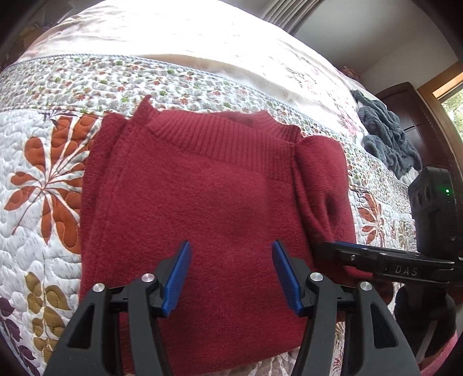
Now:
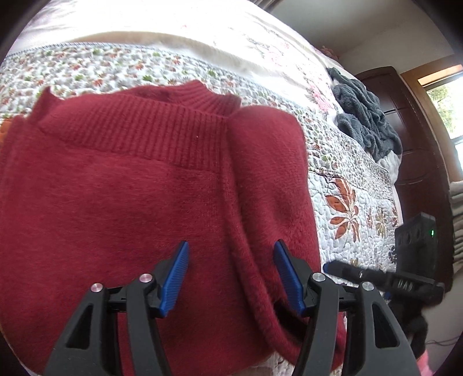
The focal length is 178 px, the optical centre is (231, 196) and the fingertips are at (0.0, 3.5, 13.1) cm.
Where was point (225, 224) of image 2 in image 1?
[302, 219]
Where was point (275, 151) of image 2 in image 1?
[329, 170]
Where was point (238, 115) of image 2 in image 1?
[303, 143]
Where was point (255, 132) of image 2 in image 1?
[316, 156]
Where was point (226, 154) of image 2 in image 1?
[297, 171]
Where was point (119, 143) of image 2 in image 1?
[227, 155]
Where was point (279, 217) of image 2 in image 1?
[330, 216]
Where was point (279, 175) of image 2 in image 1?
[332, 187]
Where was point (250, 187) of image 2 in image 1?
[315, 194]
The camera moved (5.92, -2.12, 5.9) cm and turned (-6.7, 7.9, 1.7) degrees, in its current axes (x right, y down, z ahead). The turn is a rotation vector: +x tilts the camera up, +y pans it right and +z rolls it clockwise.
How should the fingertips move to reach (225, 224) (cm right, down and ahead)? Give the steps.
Same point in image 1: (302, 219)
Lens distortion: too large to triangulate
Depth by eye ~ 13.7 cm
Right of the camera = (x - centre x) * depth / focal length = (225 - 231) * 13.7 / 178 = -0.5 cm
Down from the camera = (y - centre y) * depth / focal length = (224 - 196) * 13.7 / 178 = 2.2 cm
From the fingertips = (right, down, depth) - fingertips = (-0.5, 2.2, 13.7) - (0.0, 3.5, 13.1) = (-0.5, -1.3, 0.6) cm
Between the fingers? maybe
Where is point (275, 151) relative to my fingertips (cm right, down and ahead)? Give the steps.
Same point in image 1: (329, 170)
Lens distortion: too large to triangulate
Depth by eye ~ 15.2 cm
Right of the camera ~ 3.9 cm
Down from the camera ~ -4.0 cm
From the fingertips = (right, down, depth) - fingertips = (3.9, -4.0, 15.2) - (0.0, 3.5, 13.1) = (3.9, -7.5, 2.1) cm
Between the fingers? no
